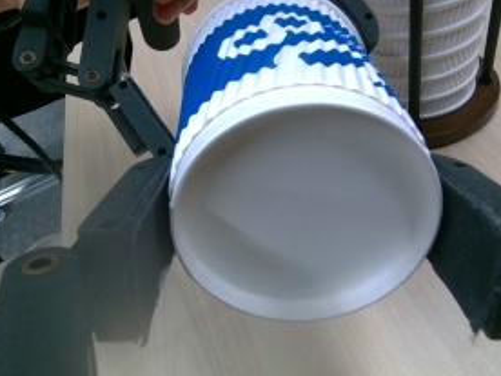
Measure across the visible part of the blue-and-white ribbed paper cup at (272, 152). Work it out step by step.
Actual size: about 4.7 cm
Edges: (176, 152), (427, 152)
Apparent size = 427 - 176 = 251 px
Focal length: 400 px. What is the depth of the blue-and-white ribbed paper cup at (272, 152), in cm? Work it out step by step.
Distance = focal length * actual size / apparent size = 400 * 4.7 / 251 = 7.5 cm
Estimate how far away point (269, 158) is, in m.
0.074
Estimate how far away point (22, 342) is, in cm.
4.9
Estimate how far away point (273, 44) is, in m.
0.084
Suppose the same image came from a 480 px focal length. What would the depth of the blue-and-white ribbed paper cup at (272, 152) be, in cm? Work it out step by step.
Distance = focal length * actual size / apparent size = 480 * 4.7 / 251 = 9.0 cm
